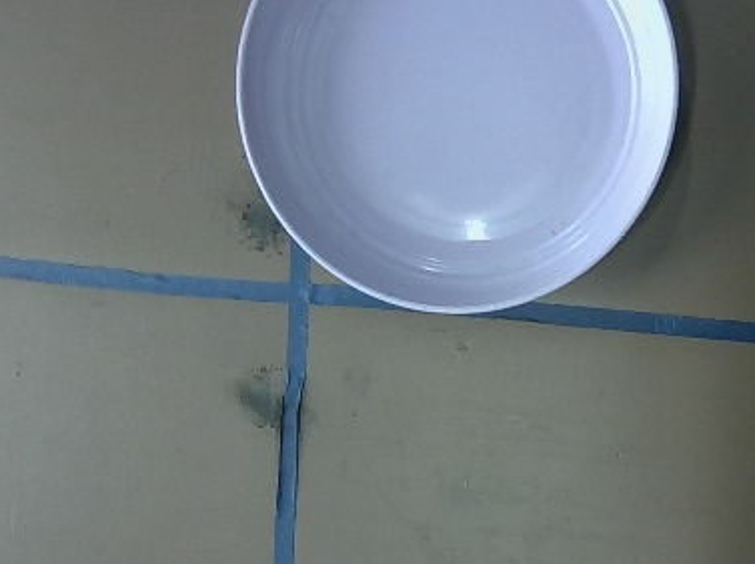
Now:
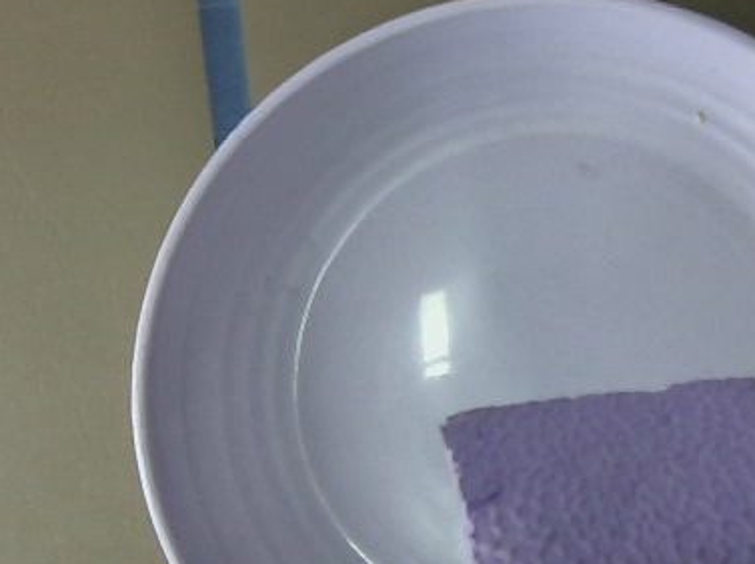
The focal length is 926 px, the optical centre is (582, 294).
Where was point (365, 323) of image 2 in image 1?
[366, 38]
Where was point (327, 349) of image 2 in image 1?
[344, 49]
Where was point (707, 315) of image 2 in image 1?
[552, 57]
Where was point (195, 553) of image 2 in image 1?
[255, 137]
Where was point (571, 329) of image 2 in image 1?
[477, 56]
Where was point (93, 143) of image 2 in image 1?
out of view
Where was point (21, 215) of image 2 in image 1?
out of view
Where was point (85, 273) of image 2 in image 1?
out of view
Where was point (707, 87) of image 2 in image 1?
out of view
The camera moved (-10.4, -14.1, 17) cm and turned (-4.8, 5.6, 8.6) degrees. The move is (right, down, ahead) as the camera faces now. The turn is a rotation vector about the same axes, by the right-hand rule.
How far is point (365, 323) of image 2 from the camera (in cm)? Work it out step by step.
Match in image 1: (366, 38)
Lens distortion: small
With the camera's turn undone = (366, 38) rotated by (4.8, -5.6, -8.6) degrees = (217, -12)
Disparity in y = -12 - 323 = -335 px
Pixels from centre = -12 - 294 = -306 px
Depth = (focal length × move down - pixels from centre × move ahead) / disparity = (926 × (-14.1) - (-306) × 17) / (-335) = (-13056.6 - (-5202)) / (-335) = -7854.6 / (-335) = 23.4 cm
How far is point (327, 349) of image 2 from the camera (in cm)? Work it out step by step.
Match in image 1: (344, 49)
Lens distortion: small
With the camera's turn undone = (344, 49) rotated by (4.8, -5.6, -8.6) degrees = (195, 3)
Disparity in y = 3 - 349 = -346 px
Pixels from centre = 3 - 294 = -291 px
Depth = (focal length × move down - pixels from centre × move ahead) / disparity = (926 × (-14.1) - (-291) × 17) / (-346) = (-13056.6 - (-4947)) / (-346) = -8109.6 / (-346) = 23.4 cm
